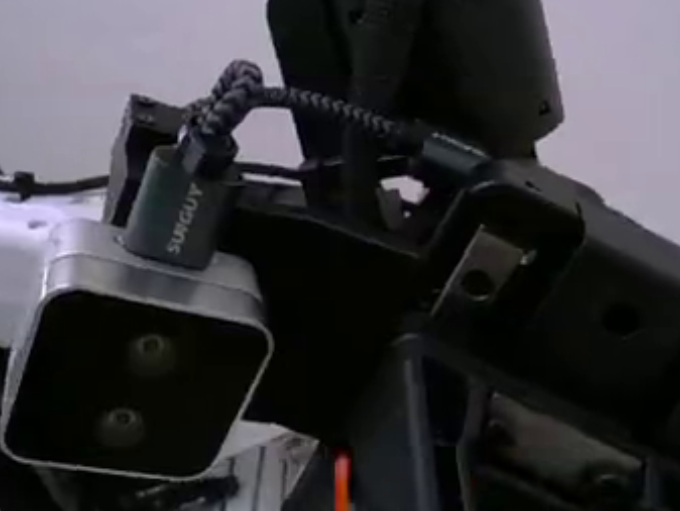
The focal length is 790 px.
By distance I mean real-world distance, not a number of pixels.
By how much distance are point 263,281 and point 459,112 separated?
0.074 meters

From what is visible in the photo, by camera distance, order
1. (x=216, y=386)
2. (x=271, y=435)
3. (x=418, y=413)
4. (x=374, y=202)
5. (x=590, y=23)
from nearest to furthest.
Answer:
(x=418, y=413)
(x=216, y=386)
(x=374, y=202)
(x=590, y=23)
(x=271, y=435)

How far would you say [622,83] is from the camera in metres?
0.812

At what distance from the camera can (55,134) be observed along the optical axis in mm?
809

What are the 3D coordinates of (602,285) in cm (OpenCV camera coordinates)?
(4.4, 0.5, 13.4)

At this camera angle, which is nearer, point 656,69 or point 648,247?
point 648,247

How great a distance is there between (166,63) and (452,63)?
0.650m

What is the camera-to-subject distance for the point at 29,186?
0.288 meters

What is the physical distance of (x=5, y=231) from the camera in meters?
0.263

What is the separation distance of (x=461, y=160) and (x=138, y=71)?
0.674 meters

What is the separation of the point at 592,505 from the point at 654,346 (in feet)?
0.095

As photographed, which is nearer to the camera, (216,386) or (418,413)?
(418,413)

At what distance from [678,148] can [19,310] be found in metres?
0.742

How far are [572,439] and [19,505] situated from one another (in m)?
2.165

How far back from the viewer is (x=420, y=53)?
19.4 centimetres

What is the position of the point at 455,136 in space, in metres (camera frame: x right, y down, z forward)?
(0.028, -0.029, 0.193)

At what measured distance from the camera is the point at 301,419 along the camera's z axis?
0.538ft

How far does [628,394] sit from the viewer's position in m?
0.139

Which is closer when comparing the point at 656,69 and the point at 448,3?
the point at 448,3

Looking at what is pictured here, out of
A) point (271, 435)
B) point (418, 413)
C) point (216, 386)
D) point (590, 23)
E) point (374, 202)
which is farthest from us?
point (271, 435)

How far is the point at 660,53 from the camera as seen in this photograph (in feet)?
2.641

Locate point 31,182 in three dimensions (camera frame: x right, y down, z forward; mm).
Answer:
(-113, -27, 289)

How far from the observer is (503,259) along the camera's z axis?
14.0 centimetres
